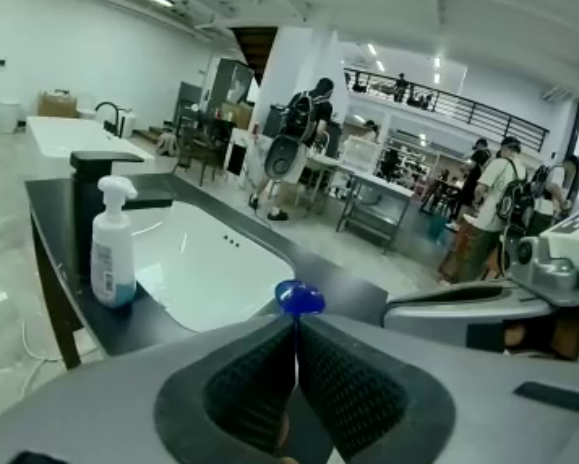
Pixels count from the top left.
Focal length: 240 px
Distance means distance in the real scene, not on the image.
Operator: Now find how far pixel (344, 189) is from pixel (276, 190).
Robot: Roughly 3.3 feet.
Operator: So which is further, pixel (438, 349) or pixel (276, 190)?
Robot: Pixel (276, 190) is further away.
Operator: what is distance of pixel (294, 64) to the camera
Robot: Somewhere near 10.6 feet.
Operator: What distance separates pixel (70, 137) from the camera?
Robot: 4.6 feet from the camera.
